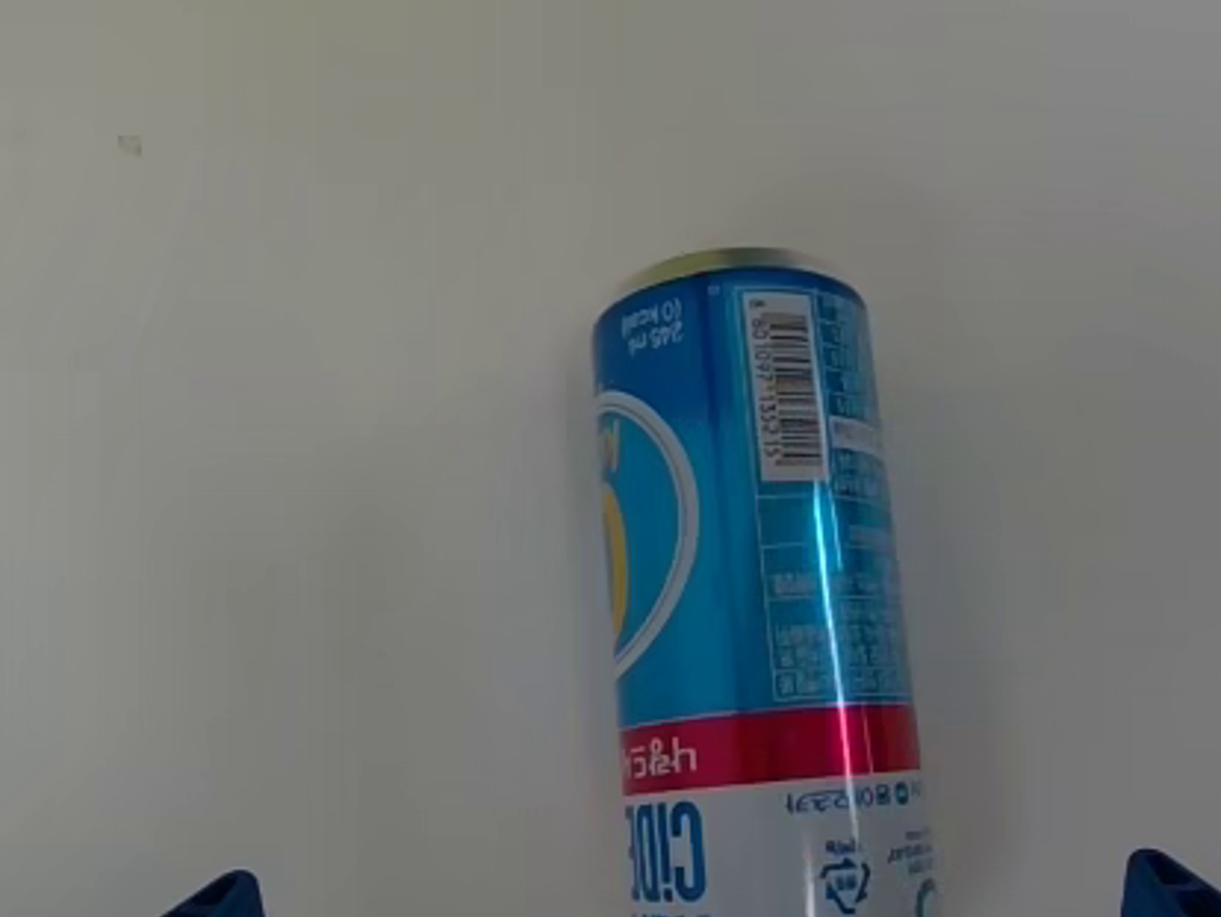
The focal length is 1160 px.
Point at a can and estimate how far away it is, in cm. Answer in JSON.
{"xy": [780, 844], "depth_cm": 18.0}
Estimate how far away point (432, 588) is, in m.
0.238
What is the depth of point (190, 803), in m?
0.229
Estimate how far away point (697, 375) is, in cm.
19.6
